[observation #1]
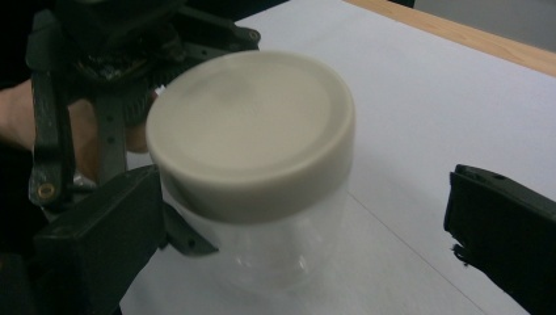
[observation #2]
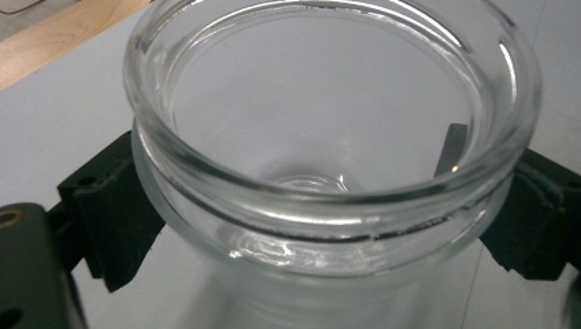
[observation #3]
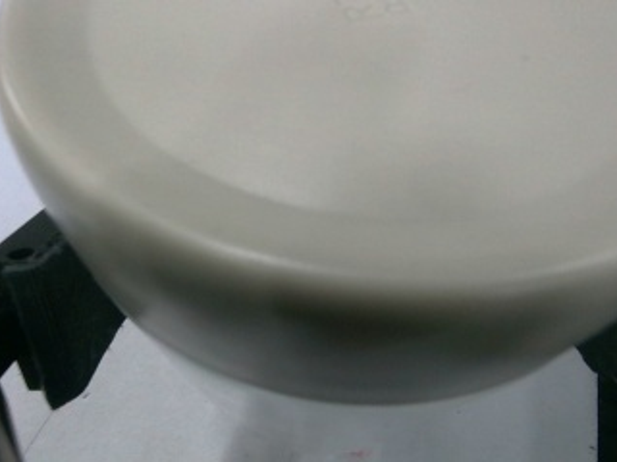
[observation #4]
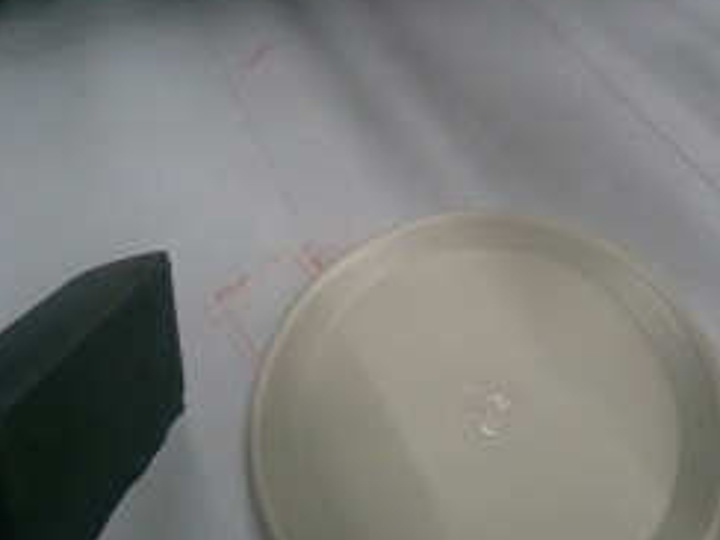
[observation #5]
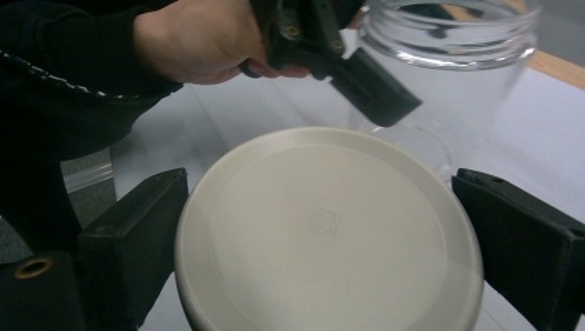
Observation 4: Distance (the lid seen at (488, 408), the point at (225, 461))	0.05 meters
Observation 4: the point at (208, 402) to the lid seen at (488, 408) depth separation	0.03 meters
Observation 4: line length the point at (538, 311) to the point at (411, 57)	0.10 meters
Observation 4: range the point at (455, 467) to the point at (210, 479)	0.05 meters
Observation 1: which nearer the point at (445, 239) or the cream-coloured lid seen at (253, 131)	the cream-coloured lid seen at (253, 131)
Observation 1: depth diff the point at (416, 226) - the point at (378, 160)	-0.05 meters
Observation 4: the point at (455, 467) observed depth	0.10 meters
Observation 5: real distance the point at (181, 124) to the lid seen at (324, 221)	0.30 meters
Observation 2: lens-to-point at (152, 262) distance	0.14 meters
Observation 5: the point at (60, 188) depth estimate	0.40 meters
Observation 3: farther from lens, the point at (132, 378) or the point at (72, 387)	the point at (132, 378)
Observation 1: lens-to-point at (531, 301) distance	0.06 meters
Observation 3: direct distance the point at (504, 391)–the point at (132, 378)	0.15 meters
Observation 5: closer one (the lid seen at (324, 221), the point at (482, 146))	the lid seen at (324, 221)
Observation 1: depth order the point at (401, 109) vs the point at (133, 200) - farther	the point at (401, 109)
